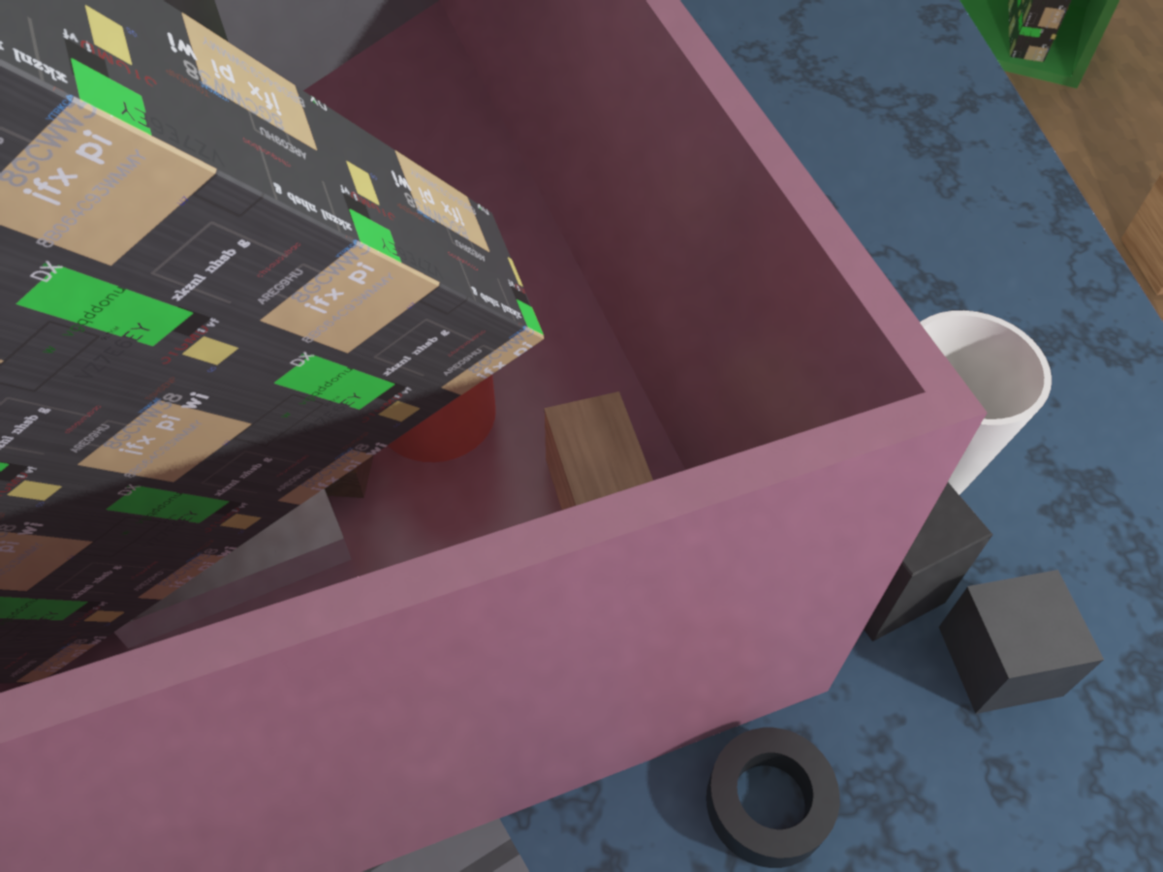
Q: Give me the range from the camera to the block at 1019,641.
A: 447mm from the camera.
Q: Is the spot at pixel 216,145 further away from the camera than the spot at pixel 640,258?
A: no
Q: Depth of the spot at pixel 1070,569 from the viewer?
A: 517mm, roughly.
